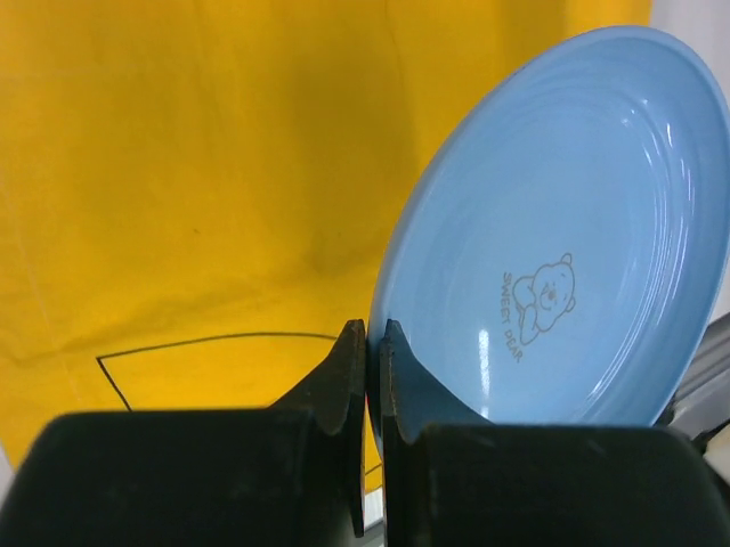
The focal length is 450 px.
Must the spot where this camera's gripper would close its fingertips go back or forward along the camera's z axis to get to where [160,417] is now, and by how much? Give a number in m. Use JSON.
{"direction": "back", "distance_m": 0.116}

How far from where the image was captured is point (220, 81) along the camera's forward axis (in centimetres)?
25.3

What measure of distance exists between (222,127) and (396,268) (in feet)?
0.60

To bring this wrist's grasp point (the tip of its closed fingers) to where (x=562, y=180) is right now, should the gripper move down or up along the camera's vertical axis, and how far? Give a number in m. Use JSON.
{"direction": "up", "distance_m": 0.056}

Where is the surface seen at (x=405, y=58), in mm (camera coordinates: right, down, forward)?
(23, -146, 300)

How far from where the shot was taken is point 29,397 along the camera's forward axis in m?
0.25

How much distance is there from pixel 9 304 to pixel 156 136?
119 millimetres

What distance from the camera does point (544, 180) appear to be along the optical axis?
0.552 ft

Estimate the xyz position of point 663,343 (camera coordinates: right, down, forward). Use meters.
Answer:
(0.152, 0.036, 0.229)

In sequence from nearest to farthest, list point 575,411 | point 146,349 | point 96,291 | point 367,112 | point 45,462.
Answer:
point 45,462 → point 575,411 → point 96,291 → point 146,349 → point 367,112

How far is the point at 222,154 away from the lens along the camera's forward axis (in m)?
0.26

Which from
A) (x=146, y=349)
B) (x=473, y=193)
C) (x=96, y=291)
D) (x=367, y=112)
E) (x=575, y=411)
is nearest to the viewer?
(x=473, y=193)

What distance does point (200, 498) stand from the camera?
0.098 feet

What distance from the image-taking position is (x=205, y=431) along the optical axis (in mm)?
33

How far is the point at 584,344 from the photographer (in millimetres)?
217

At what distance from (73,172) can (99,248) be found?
1.66 inches

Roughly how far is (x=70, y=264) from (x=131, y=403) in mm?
93

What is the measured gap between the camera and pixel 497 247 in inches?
6.69

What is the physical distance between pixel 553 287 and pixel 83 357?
0.26 metres

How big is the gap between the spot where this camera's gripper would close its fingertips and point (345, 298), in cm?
17.5

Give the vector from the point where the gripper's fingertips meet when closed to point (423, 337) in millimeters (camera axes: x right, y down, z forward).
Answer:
(18, 4, 12)

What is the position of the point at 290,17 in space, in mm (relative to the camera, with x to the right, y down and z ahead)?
(-48, -152, 261)

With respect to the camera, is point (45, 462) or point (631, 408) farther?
point (631, 408)

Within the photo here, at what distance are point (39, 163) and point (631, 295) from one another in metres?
0.31

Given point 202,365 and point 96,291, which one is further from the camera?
point 202,365

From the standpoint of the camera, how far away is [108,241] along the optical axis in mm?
247

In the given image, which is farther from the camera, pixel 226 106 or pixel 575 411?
pixel 226 106
